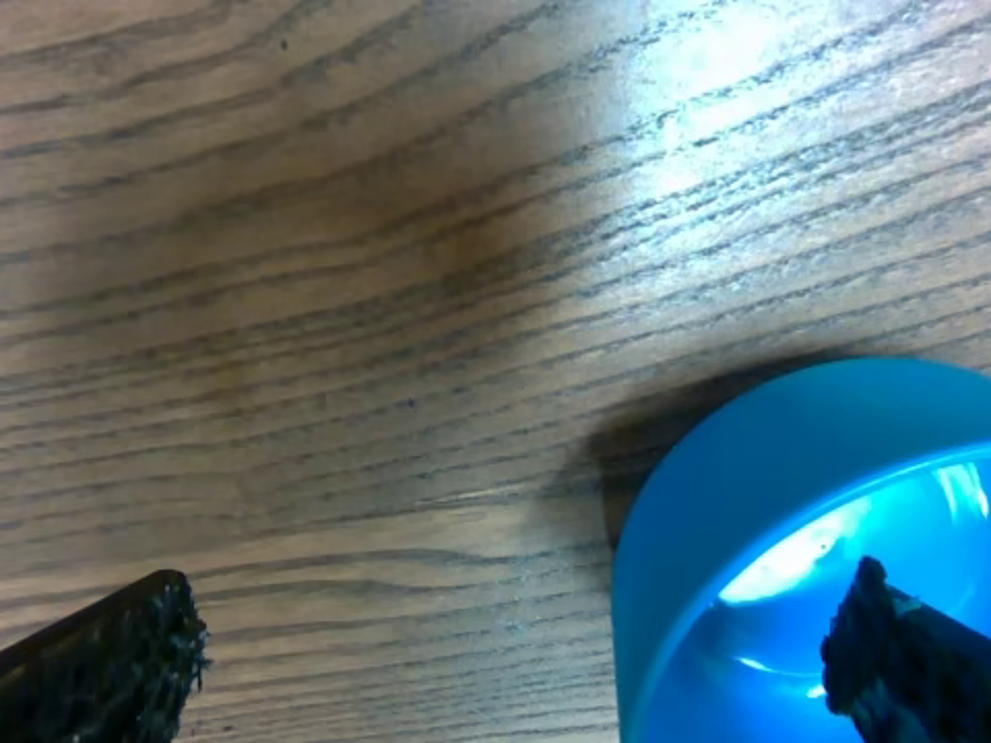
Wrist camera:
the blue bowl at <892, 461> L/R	right
